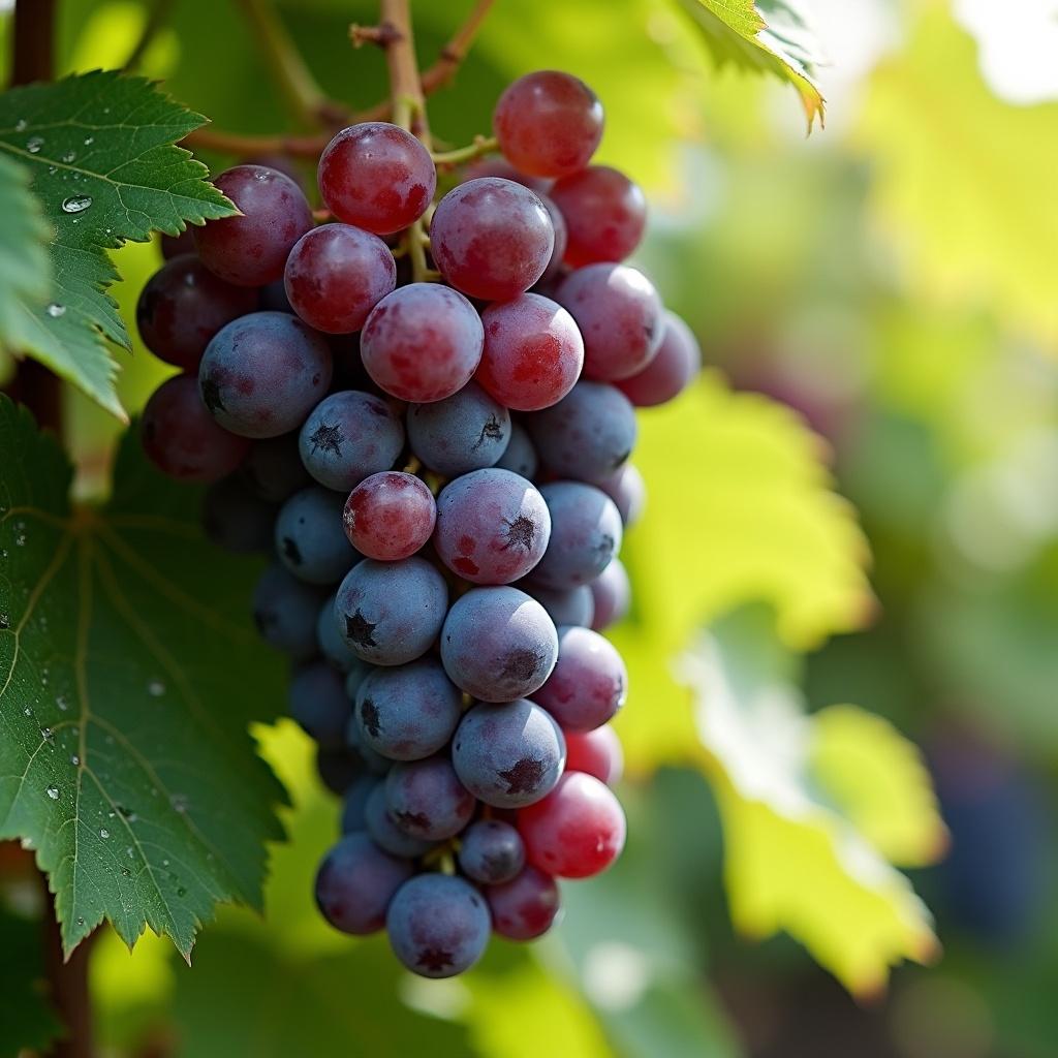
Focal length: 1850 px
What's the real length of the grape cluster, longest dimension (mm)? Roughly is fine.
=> Approx. 120 millimetres
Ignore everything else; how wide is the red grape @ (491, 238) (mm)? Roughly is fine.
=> Approx. 17 millimetres
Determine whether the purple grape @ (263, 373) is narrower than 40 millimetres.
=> Yes
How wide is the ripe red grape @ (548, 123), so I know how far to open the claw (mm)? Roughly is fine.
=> Approx. 16 millimetres
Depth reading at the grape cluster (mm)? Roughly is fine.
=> Approx. 257 millimetres
